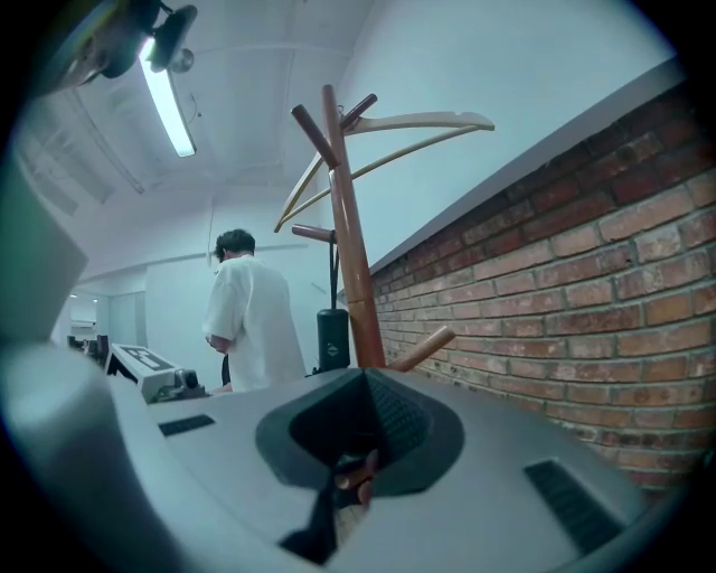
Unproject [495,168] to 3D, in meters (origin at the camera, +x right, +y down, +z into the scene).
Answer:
(0.269, -0.235, 0.248)

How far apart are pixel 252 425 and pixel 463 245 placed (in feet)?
2.012

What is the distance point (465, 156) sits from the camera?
29.9 cm

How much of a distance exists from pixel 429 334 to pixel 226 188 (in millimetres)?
2877

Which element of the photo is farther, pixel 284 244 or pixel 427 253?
pixel 284 244

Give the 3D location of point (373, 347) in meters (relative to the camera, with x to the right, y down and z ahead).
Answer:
(0.012, 0.068, 0.176)

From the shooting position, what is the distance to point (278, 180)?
2.052 m

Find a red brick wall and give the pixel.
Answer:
(559, 315)

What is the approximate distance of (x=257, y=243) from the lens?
1.823 metres

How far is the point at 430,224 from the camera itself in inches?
18.61

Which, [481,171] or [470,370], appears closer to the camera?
[481,171]

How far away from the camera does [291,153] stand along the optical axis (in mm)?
1670

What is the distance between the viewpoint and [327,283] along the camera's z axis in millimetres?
2010

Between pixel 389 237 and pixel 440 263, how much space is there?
223 mm

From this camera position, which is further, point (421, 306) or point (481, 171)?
point (421, 306)

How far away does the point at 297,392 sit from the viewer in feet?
0.211

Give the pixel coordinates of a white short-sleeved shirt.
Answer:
[255, 319]

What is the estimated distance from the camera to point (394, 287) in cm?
94.0

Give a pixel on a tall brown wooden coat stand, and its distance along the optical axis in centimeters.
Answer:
(348,246), 19.3 centimeters

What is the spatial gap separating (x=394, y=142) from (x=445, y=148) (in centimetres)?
28.7
